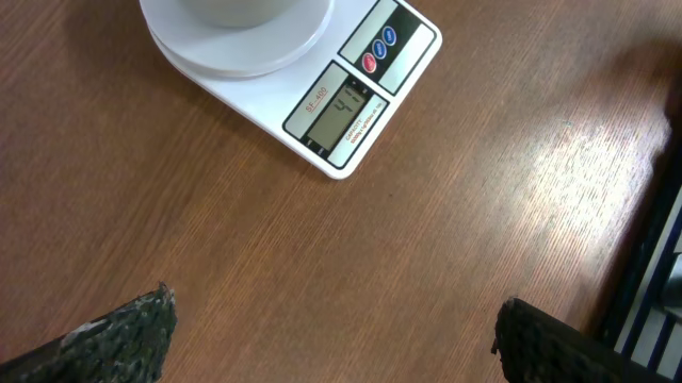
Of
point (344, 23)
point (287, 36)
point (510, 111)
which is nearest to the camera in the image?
point (287, 36)

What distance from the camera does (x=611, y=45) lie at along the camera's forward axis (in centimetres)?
31.0

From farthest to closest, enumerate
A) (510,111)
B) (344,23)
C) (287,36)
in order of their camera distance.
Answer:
1. (510,111)
2. (344,23)
3. (287,36)

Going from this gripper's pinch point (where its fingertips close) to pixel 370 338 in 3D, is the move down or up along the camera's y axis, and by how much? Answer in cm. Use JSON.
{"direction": "down", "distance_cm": 7.6}

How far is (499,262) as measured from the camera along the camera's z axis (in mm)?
272

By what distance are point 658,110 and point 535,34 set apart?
0.417 feet

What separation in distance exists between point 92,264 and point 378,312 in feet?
0.708

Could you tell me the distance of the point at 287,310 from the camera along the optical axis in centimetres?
25.6

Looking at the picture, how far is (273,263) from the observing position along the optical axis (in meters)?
0.261

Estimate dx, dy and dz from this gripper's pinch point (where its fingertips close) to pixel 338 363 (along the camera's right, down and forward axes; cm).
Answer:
(-0.1, 9.2, 15.7)

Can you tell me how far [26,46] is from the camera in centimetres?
27.8

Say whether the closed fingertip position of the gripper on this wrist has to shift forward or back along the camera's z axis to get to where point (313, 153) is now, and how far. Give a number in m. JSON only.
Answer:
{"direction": "forward", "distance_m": 0.162}

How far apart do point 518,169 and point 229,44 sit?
246mm

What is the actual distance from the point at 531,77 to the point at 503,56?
3.0 cm

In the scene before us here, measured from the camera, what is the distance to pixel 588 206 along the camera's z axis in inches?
11.22

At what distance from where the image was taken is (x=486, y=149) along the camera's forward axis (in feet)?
0.940

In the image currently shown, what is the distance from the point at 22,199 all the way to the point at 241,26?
210mm

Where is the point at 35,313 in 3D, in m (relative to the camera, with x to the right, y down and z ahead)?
(-0.219, 0.087, 0.246)

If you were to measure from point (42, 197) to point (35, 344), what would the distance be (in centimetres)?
10.6

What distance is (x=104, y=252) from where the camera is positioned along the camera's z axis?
0.837 ft

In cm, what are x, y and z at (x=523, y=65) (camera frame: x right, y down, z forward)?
(16.0, -11.1, 30.1)

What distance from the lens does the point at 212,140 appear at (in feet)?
0.897

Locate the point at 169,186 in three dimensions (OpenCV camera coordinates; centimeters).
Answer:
(-13.2, -0.4, 26.6)

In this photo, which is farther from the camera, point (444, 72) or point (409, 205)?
point (444, 72)

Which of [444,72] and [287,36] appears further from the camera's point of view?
[444,72]

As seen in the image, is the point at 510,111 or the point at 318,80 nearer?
the point at 318,80

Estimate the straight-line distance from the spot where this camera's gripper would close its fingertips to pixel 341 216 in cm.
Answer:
17.5
